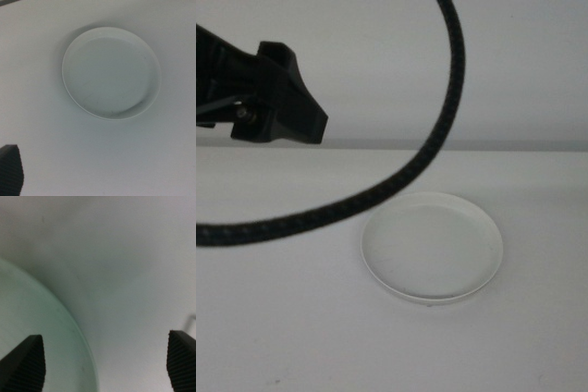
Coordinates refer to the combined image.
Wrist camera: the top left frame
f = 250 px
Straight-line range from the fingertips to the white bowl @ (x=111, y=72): 369 mm.
